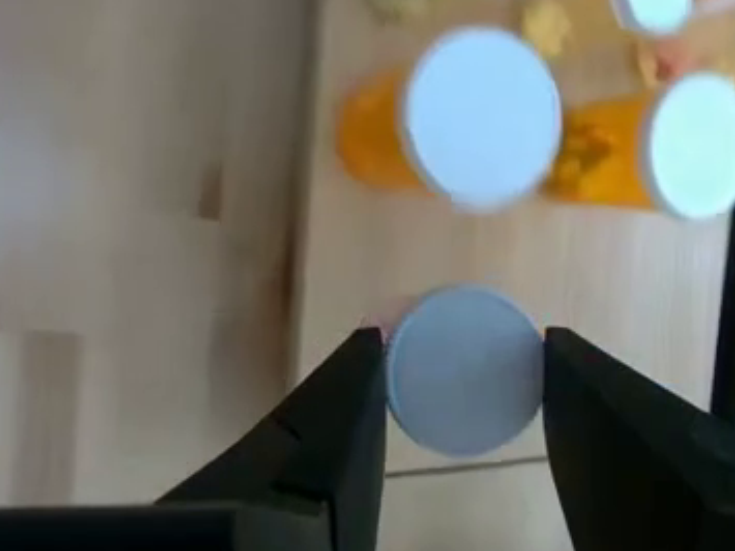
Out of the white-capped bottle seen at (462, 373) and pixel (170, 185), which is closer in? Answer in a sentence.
The white-capped bottle seen at (462, 373) and pixel (170, 185) differ in depth, and the closer of them is the white-capped bottle seen at (462, 373).
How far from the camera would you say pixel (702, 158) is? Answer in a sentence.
The distance from the camera to pixel (702, 158) is 19 cm.
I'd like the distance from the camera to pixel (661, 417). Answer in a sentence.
The image puts pixel (661, 417) at a depth of 7 cm.
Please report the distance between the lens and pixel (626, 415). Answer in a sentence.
The range from the camera to pixel (626, 415) is 7 cm.
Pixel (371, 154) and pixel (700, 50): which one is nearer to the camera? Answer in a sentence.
Of pixel (371, 154) and pixel (700, 50), the shallower in depth is pixel (371, 154).
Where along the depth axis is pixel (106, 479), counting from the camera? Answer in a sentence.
In this image, the depth of pixel (106, 479) is roughly 26 cm.
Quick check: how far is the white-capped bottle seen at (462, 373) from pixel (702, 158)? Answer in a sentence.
The estimated distance from pixel (702, 158) to the white-capped bottle seen at (462, 373) is 14 cm.
